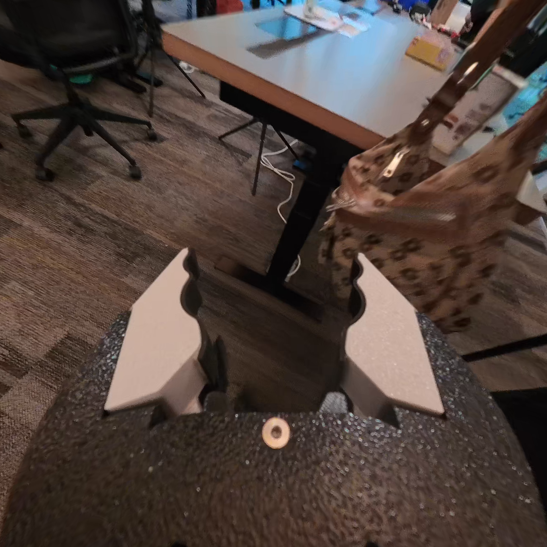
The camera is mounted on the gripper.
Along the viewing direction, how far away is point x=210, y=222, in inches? 49.0 in
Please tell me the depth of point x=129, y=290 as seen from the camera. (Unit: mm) 950 mm
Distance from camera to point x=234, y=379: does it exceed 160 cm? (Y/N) N
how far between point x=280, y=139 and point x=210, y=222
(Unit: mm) 1072 mm
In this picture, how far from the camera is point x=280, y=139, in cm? 184.2 cm
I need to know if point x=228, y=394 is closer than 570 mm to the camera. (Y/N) N
